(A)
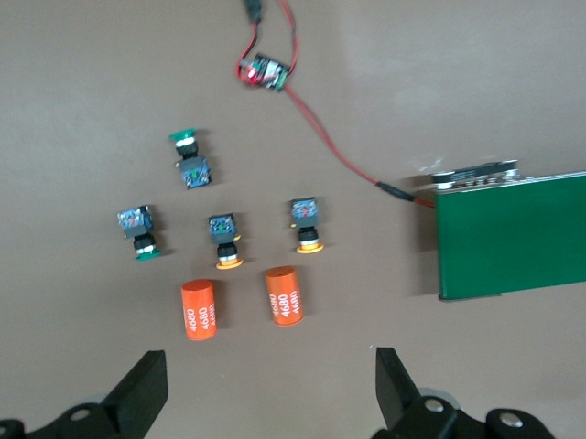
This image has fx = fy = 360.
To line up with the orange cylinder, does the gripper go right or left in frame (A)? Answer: Left
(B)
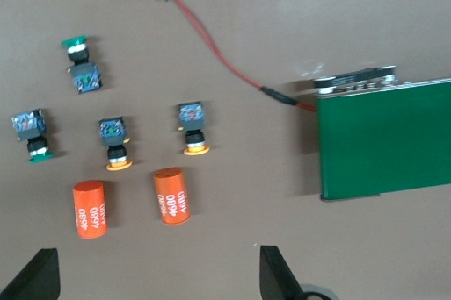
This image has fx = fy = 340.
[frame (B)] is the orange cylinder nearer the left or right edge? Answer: Left
